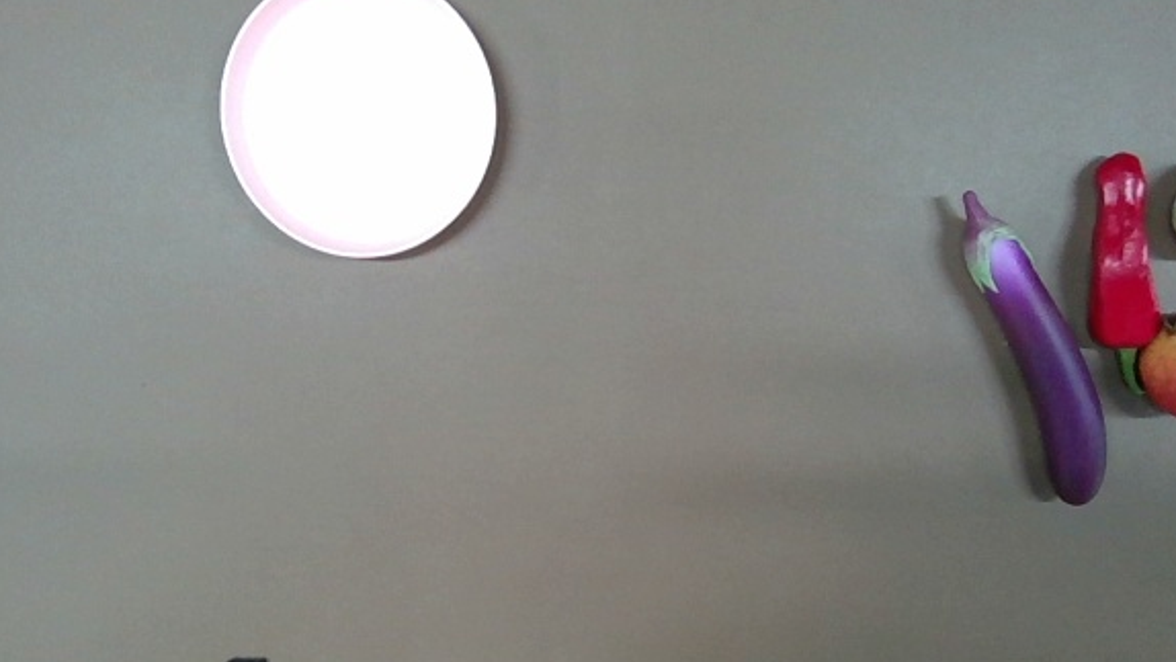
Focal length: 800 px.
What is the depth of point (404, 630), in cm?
66.0
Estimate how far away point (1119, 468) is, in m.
0.611
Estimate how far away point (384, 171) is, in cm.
58.7
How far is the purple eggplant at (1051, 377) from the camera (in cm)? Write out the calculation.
Actual size: about 22.5 cm
Opposite edges: (986, 211), (1095, 490)
Size in pixels = sqrt((1095 - 986)^2 + (490 - 211)^2) = 300 px
Distance from the camera = focal length * actual size / size in pixels = 800 * 22.5 / 300 = 60.0 cm
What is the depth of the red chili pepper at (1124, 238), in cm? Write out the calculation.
Actual size: about 13.5 cm
Opposite edges: (1124, 154), (1124, 347)
Size in pixels = 347 - 154 = 193 px
Distance from the camera = focal length * actual size / size in pixels = 800 * 13.5 / 193 = 56.0 cm
